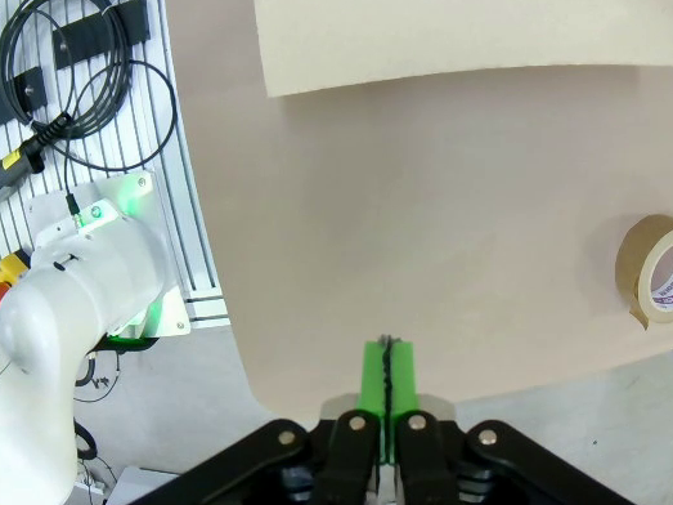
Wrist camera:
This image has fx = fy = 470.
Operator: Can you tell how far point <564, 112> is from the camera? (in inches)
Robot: 15.4
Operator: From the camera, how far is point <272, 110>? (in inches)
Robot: 16.0
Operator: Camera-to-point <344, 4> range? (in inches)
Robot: 10.9
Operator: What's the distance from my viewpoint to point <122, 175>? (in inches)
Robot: 22.7
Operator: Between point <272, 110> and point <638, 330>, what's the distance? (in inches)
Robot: 19.0
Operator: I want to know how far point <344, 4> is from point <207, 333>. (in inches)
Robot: 54.9
